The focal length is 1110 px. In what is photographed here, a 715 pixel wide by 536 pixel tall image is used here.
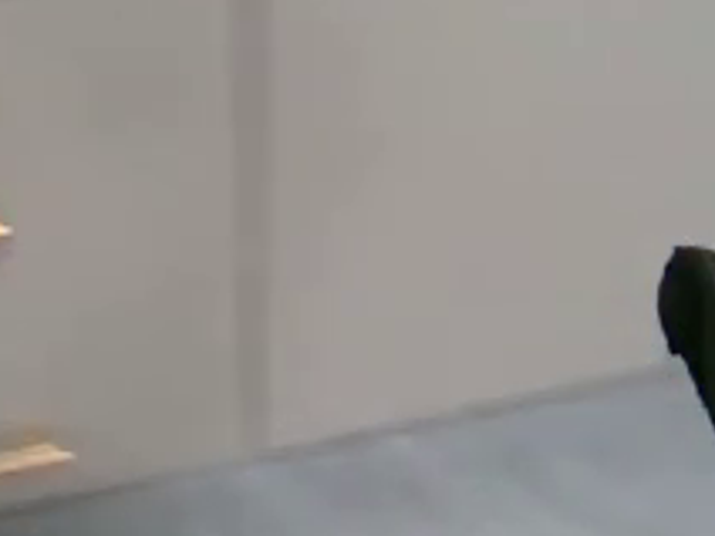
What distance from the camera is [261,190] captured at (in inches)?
26.04

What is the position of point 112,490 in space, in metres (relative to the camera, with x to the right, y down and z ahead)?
(-0.207, 0.187, 0.905)

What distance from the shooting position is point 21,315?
2.186 ft

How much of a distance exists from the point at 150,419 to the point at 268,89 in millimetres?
323

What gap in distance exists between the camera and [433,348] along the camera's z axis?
879mm

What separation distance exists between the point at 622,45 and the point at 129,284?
0.33 m

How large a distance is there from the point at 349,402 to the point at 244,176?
310mm

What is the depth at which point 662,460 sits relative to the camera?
3.207 feet

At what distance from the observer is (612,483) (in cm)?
96.1

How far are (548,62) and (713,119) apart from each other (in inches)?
6.53

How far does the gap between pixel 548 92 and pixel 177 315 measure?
27.1 centimetres

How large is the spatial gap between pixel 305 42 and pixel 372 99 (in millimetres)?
69

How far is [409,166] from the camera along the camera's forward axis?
2.283 ft

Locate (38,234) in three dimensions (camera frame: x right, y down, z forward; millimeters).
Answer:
(-184, -20, 615)

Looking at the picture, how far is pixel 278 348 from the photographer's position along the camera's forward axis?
31.78 inches

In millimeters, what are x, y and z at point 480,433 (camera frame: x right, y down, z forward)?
(100, 142, 976)

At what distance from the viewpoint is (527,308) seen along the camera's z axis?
0.88 m

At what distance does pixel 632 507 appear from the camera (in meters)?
0.95
